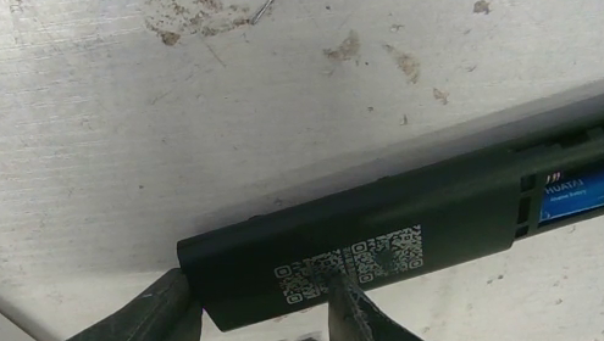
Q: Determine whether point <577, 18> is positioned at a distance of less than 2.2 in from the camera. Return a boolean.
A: False
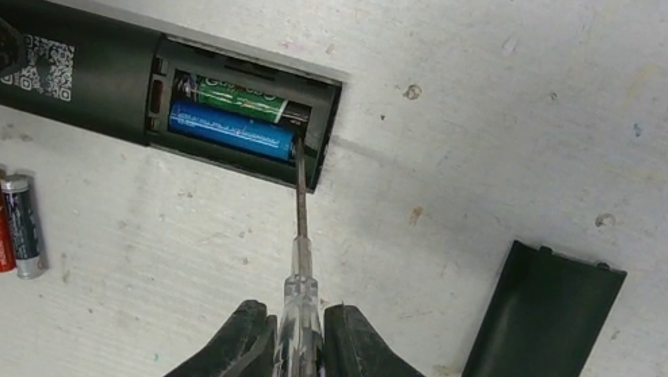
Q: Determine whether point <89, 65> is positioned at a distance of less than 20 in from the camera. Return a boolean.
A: True
